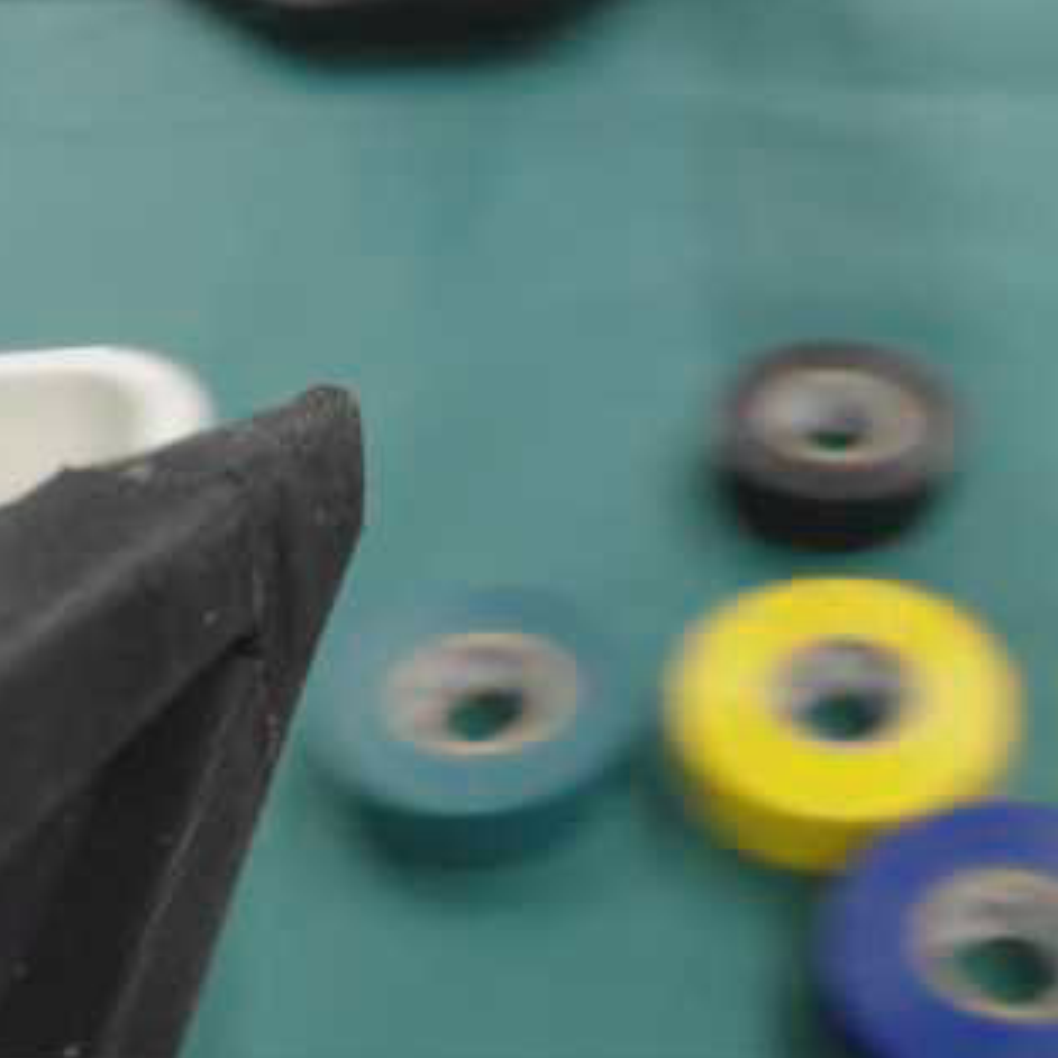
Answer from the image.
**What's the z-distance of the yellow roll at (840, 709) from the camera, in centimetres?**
51.5

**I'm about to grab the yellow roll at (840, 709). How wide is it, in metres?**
0.081

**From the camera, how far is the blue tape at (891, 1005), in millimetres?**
431

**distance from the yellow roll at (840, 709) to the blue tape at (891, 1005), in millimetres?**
96

